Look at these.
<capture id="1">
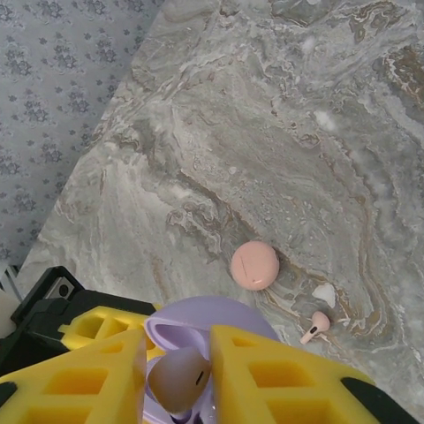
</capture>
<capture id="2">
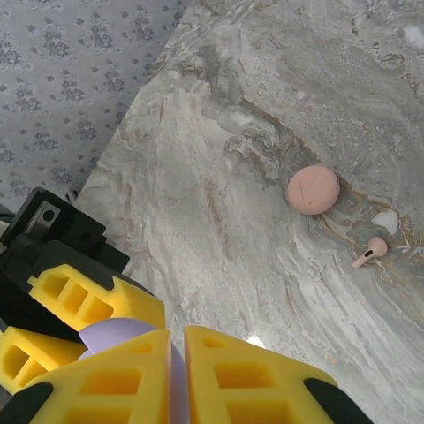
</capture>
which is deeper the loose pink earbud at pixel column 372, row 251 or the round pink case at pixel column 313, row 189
the round pink case
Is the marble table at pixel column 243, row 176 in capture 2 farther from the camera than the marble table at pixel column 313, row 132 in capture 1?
yes
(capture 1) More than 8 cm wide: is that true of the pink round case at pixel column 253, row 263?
no
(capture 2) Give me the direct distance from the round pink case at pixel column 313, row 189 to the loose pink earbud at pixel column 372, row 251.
7.7 cm
